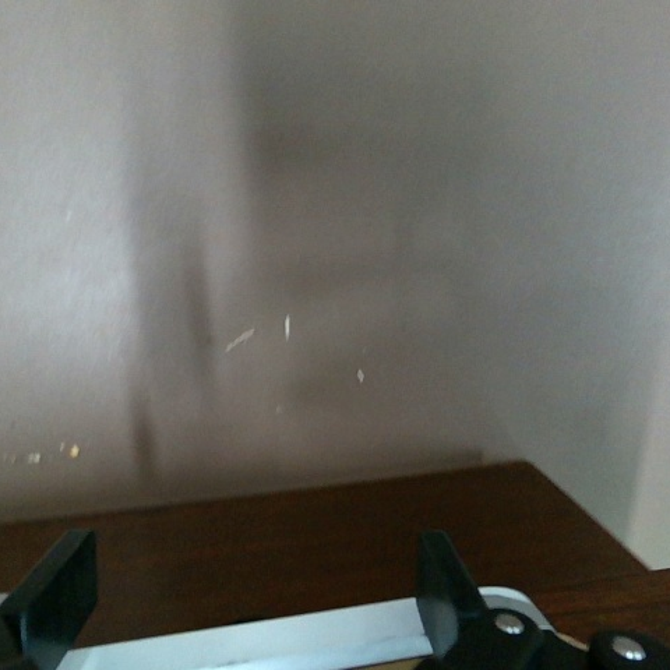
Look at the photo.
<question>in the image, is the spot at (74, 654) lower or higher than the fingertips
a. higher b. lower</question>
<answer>b</answer>
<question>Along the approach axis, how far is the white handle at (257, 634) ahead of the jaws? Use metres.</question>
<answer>0.008 m</answer>
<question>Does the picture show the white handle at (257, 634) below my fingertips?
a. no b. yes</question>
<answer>b</answer>
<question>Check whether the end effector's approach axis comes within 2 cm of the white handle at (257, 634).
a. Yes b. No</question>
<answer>b</answer>
